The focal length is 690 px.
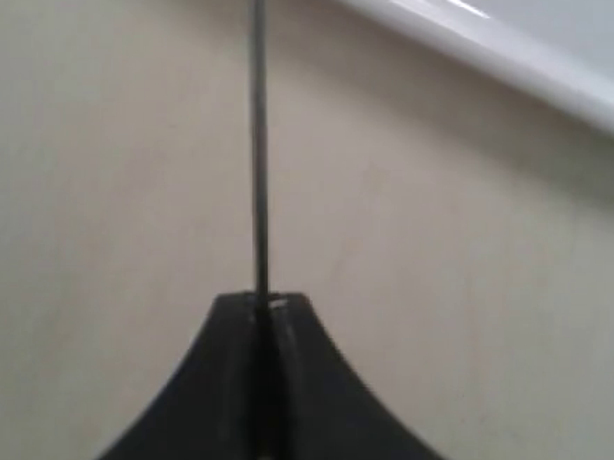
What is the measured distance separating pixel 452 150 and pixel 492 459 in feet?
0.24

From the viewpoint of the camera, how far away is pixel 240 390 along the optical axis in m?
0.09

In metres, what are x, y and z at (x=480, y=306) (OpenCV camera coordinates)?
(0.042, 0.018, 0.176)

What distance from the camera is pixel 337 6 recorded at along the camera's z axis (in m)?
0.18

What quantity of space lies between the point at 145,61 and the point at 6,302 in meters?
0.07

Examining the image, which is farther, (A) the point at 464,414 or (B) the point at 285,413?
(A) the point at 464,414

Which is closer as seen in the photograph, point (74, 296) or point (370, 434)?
point (370, 434)

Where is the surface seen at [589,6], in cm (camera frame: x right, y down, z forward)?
(7.6, -6.0, 18.8)

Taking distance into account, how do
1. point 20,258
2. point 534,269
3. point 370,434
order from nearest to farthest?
point 370,434
point 20,258
point 534,269

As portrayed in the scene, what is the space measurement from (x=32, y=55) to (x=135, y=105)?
28mm

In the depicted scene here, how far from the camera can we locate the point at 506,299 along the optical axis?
17.8 cm

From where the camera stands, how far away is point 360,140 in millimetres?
174

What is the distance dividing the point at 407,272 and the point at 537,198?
0.04 m

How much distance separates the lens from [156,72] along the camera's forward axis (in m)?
0.17

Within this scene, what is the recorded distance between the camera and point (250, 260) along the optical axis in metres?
0.17

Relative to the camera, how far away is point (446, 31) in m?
0.18

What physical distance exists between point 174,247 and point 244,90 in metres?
0.04

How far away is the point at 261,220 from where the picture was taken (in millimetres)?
167

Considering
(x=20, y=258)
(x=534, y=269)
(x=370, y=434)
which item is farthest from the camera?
(x=534, y=269)

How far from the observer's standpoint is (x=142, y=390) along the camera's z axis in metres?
0.16

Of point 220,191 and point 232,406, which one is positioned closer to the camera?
point 232,406

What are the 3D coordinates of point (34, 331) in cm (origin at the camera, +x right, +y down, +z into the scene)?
(-6.2, 2.3, 15.6)

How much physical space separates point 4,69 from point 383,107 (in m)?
0.09
